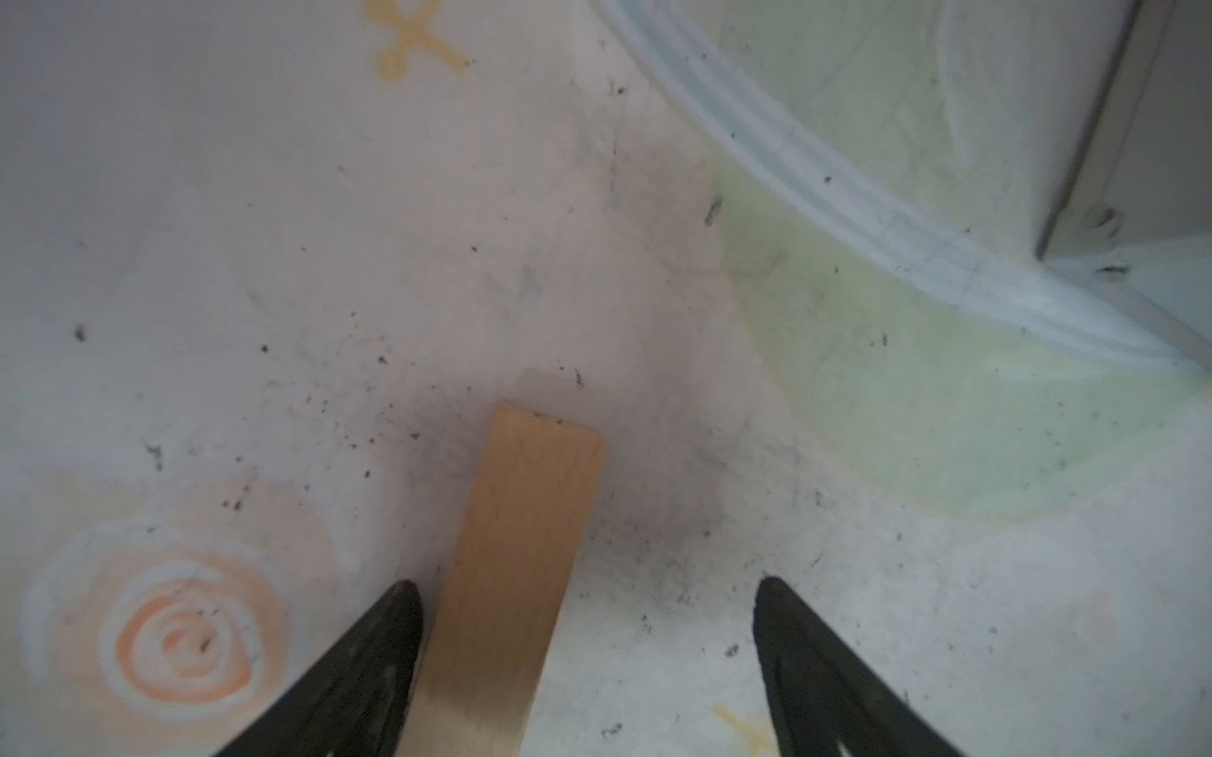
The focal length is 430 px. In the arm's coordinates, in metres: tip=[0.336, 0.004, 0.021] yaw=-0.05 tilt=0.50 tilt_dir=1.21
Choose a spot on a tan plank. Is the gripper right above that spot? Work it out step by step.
Tan plank: at (517, 556)
Going straight down, the gripper lands at: (580, 584)
Gap right in the picture: about -0.015 m
Gap up in the picture: about 0.013 m
Picture right, in the arm's axes = (cos(yaw), sin(yaw)) = (cos(-0.05), sin(-0.05)) = (0.999, -0.050)
Picture up, in the arm's axes = (-sin(yaw), cos(yaw)) = (0.050, 0.999)
Move = gap right * picture right + gap up * picture up = -0.015 * (0.999, -0.050) + 0.013 * (0.050, 0.999) = (-0.014, 0.014) m
Goal = tip + move = (0.336, 0.004) + (-0.014, 0.014) = (0.322, 0.018) m
Length of the move = sqrt((-0.014)^2 + 0.014^2) = 0.01980 m
Lined up (within 0.02 m)? 0.01980 < 0.02, so yes
